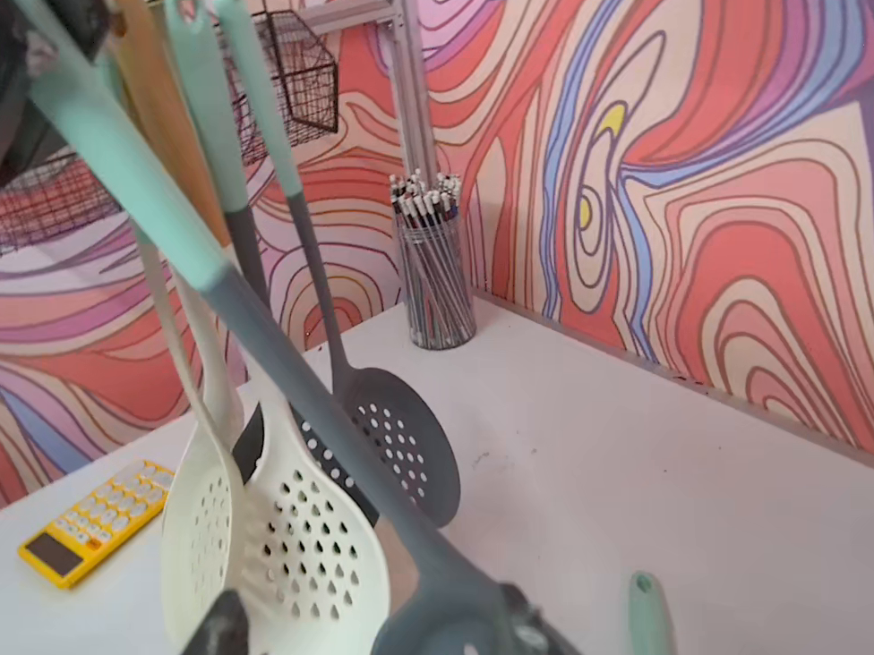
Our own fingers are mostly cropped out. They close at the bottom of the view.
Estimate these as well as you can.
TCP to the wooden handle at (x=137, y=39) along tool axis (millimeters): 222
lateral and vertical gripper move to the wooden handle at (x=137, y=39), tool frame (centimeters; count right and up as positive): (-10, 6)
